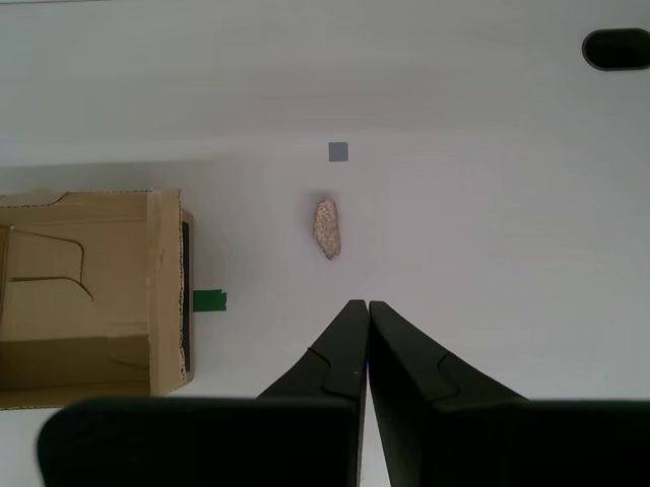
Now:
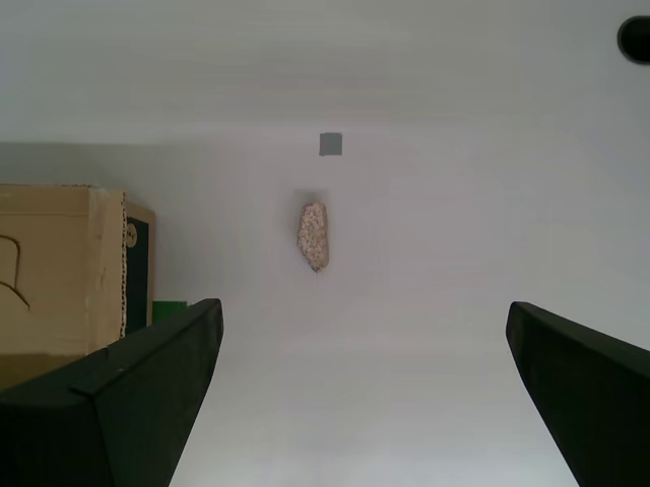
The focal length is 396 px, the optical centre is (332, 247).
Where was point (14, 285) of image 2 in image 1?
[80, 280]
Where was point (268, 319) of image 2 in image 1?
[291, 302]
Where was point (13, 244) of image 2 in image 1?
[78, 246]
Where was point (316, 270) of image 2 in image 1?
[330, 258]
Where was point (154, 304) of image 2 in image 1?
[194, 293]
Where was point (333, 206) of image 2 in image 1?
[343, 204]
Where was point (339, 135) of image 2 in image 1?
[345, 144]
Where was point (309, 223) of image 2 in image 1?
[322, 217]
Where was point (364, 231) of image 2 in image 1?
[370, 224]
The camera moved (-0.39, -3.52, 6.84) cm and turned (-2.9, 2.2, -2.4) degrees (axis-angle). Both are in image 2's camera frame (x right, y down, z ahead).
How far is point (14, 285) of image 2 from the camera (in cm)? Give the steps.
Match in image 1: (80, 280)
Lens distortion: small
Without the rotation = (80, 280) rotated by (2.9, -2.2, 2.4) degrees = (58, 249)
Shift in x = 58 - 14 = 44 px
Pixels from centre = 58 - 332 = -274 px
Depth = (focal length × move right - pixels from centre × move ahead) / shift = (396 × (-0.39) - (-274) × 6.84) / 44 = (-154.44 - (-1874.16)) / 44 = 1719.72 / 44 = 39.1 cm
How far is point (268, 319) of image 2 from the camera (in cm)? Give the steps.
Match in image 1: (291, 302)
Lens distortion: small
Without the rotation = (291, 302) rotated by (2.9, -2.2, 2.4) degrees = (274, 280)
Shift in y = 280 - 319 = -39 px
Pixels from centre = 280 - 247 = 33 px
Depth = (focal length × move down - pixels from centre × move ahead) / shift = (396 × (-3.52) - 33 × 6.84) / (-39) = (-1393.92 - 225.72) / (-39) = -1619.64 / (-39) = 41.5 cm
